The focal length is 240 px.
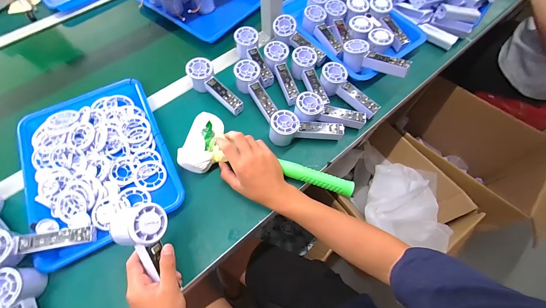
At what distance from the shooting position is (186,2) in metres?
0.710

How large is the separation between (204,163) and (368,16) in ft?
1.798

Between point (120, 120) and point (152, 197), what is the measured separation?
0.184 meters

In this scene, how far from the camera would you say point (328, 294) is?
598 mm

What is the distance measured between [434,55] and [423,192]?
42.9 centimetres

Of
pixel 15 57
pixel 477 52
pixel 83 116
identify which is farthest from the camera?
pixel 477 52

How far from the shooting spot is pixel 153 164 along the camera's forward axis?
0.484 metres

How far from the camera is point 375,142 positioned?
0.975 metres

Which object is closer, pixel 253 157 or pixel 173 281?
pixel 173 281

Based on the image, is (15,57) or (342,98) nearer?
(342,98)

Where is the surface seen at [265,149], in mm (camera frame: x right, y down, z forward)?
(-14, -8, 446)

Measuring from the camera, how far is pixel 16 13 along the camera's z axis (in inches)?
29.13

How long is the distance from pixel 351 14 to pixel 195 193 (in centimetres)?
58.7

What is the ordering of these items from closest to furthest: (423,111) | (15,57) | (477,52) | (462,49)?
(462,49), (15,57), (477,52), (423,111)

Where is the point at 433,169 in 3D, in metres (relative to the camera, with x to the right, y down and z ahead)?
(0.579, 0.055, 0.872)

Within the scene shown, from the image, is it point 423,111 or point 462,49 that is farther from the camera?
point 423,111

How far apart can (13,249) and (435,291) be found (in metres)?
0.581

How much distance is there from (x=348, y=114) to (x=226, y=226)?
33.1 centimetres

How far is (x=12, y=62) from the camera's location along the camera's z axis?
81.8cm

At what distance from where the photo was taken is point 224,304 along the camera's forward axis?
59.0 cm

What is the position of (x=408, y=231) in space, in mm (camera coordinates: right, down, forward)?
(434, 248, 773)

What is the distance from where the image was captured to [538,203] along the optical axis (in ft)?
2.908

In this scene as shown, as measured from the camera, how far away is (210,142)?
46.3 cm
